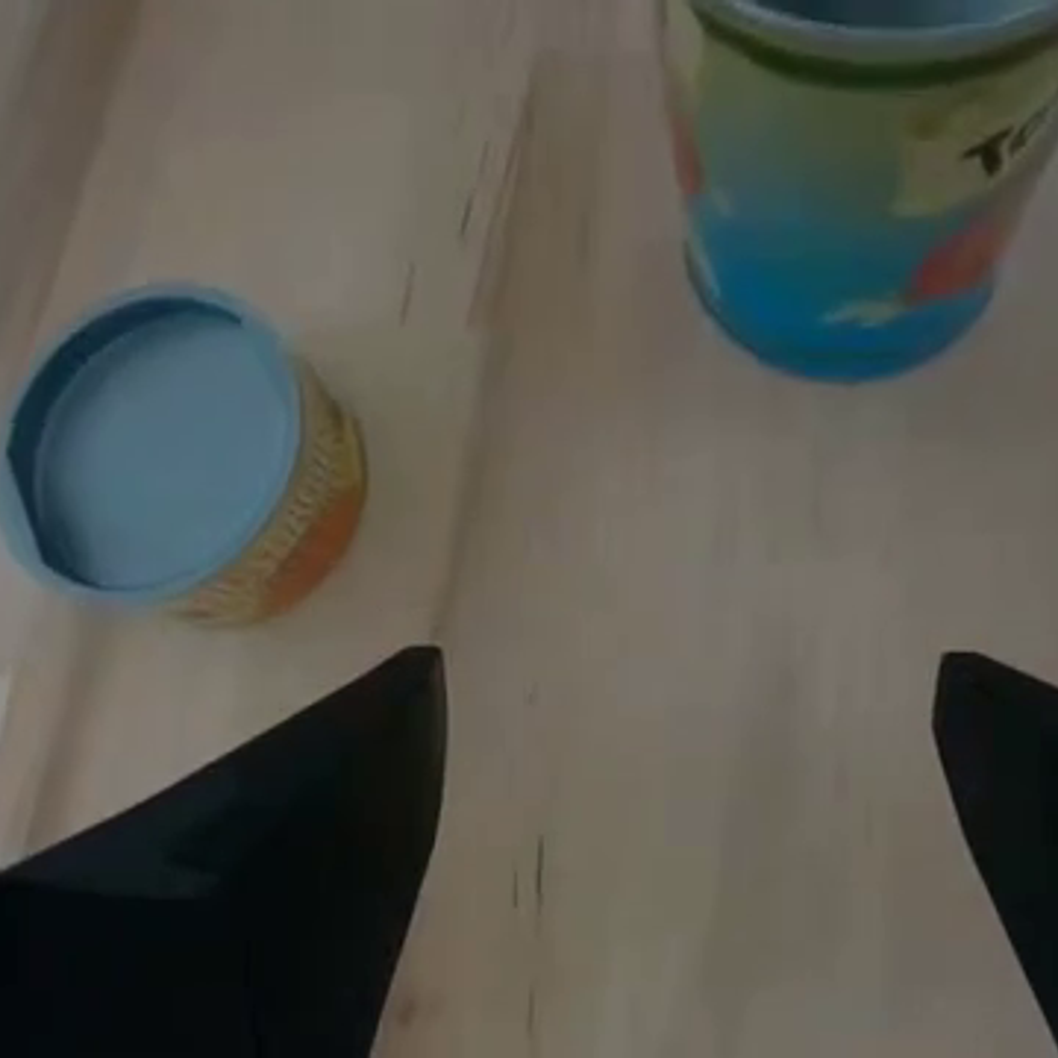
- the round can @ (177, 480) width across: 6.9cm
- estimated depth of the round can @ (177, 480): 18.3cm
